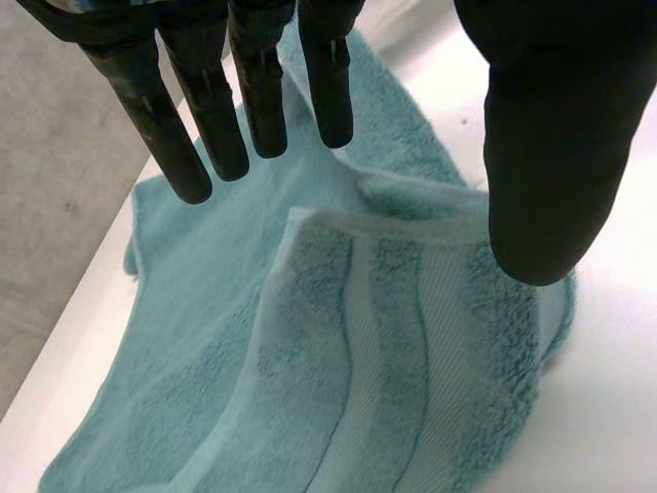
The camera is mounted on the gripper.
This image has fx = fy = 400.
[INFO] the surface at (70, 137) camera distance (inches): 29
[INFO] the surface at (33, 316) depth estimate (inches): 24
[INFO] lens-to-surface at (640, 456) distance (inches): 7
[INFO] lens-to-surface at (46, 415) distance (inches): 19
